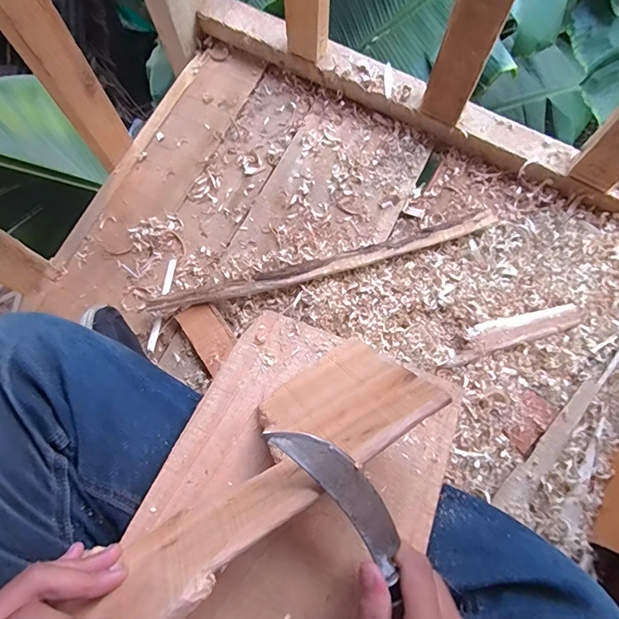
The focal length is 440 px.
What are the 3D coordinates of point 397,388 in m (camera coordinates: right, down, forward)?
(0.059, 0.053, 0.295)

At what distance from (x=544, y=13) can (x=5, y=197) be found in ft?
4.06

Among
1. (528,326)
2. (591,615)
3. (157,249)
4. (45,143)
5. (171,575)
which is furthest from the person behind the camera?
(45,143)

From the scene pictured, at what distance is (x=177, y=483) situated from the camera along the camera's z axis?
1.076ft

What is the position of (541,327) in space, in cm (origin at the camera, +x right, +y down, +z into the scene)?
(27.2, 2.1, 51.6)

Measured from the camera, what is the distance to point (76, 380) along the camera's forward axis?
32.3 centimetres

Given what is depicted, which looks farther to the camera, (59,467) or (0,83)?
(0,83)

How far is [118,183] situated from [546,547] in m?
0.61

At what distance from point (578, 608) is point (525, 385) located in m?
0.25

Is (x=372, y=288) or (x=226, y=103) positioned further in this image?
(x=226, y=103)

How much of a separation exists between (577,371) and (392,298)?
0.23 meters

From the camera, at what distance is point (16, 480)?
0.969 feet

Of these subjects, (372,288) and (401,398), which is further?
(372,288)

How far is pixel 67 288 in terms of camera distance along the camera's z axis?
1.822 feet

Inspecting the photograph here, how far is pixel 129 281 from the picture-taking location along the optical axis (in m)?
0.56

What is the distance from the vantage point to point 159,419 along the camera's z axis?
0.36 metres

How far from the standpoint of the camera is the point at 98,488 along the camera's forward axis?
317 mm

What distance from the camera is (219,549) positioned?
24.4 cm

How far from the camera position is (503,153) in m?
0.56

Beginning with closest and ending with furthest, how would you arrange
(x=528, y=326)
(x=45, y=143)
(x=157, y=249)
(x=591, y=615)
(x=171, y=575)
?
(x=171, y=575)
(x=591, y=615)
(x=528, y=326)
(x=157, y=249)
(x=45, y=143)

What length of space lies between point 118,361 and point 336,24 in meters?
1.13

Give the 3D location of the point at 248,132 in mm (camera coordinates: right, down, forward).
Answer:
(-84, -244, 606)

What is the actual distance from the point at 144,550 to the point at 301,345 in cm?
19.3
